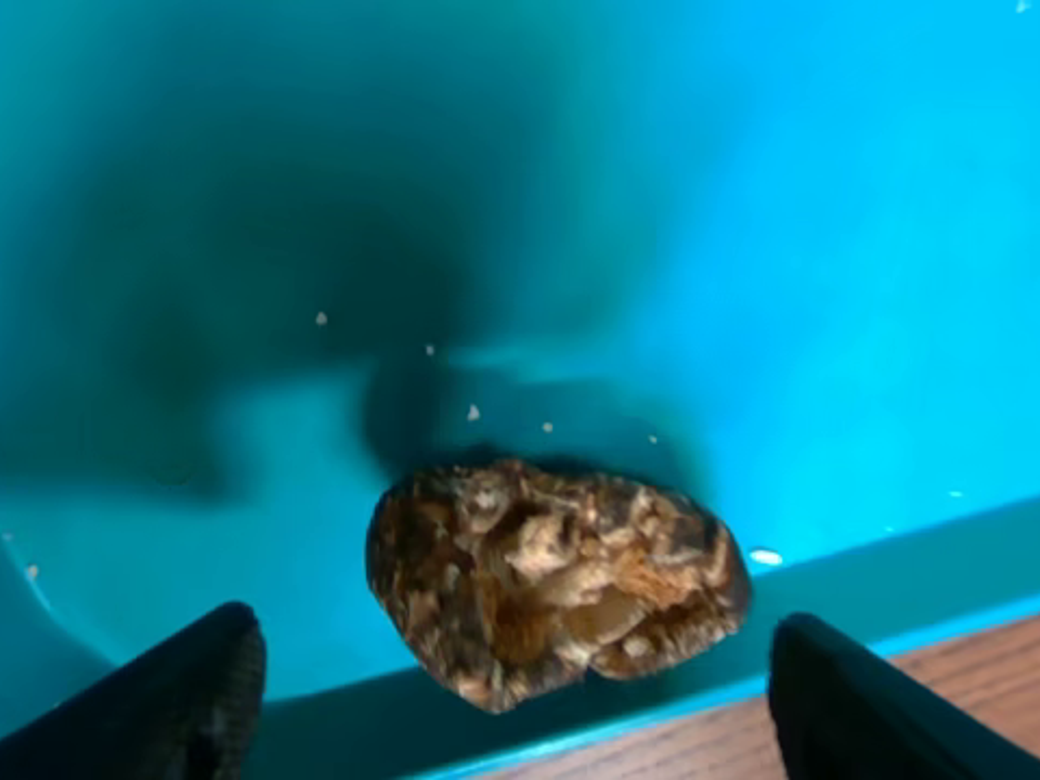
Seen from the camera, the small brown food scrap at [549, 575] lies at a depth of 3.9 in.
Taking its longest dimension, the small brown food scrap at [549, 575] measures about 2.1 in.
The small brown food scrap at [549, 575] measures 1.2 in across.
